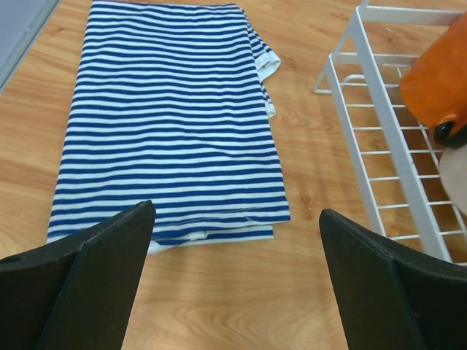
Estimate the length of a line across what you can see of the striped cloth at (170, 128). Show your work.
True span ≈ 19.8 cm
Edge pixels: (67, 125), (271, 131)
Span in the image = sqrt((271 - 67)^2 + (131 - 125)^2) = 204 px
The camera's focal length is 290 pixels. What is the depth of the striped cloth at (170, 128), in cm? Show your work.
Distance = focal length * true span / span in the image = 290 * 19.8 / 204 = 28.1 cm
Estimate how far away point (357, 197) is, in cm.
29.1
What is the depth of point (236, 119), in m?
0.296
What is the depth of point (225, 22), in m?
0.338
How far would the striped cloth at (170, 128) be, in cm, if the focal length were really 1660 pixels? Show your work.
Distance = focal length * true span / span in the image = 1660 * 19.8 / 204 = 161.1 cm
